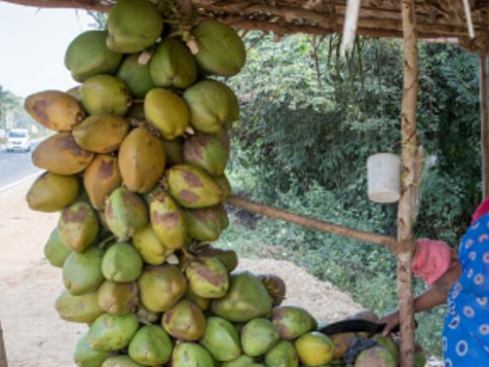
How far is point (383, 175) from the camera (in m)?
2.695
